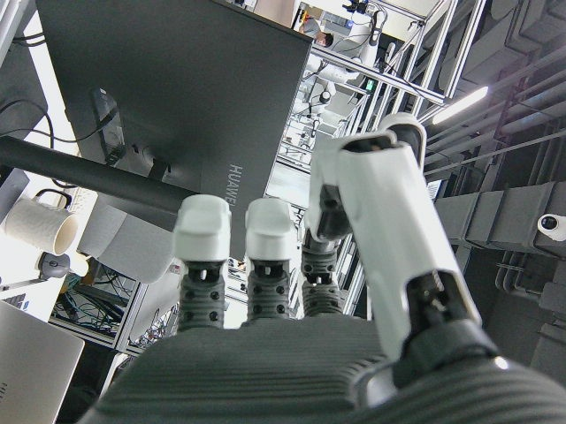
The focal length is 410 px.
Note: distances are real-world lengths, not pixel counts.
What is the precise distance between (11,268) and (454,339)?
0.92 m

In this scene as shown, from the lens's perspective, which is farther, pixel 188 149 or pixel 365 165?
pixel 188 149

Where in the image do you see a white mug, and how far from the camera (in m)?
(40, 225), 0.724 m

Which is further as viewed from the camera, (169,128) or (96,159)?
(96,159)

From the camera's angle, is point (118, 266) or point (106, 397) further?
point (118, 266)

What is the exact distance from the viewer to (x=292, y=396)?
0.270 ft

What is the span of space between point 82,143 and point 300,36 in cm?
43.2

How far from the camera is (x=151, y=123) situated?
55.7 centimetres

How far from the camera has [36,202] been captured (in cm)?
74.5

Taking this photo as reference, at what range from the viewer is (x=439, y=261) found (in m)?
0.09

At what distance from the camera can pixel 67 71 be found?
1.734 ft

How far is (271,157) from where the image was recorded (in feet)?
1.78

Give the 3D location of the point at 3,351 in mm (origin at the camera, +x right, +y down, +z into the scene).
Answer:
(-474, 231, 689)

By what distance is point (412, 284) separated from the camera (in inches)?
3.48

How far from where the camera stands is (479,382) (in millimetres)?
69

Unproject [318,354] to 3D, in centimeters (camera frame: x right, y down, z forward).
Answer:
(0.8, 3.3, 9.6)

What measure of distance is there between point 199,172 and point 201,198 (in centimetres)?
42.6
